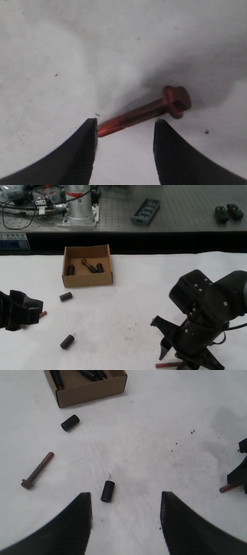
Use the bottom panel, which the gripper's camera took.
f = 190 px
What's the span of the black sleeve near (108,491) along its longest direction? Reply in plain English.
Looks like 36 mm.

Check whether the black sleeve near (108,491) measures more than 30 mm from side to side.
No

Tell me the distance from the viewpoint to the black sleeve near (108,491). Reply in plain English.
I'd say 317 mm.

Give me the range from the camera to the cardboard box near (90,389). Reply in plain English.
380 mm from the camera.

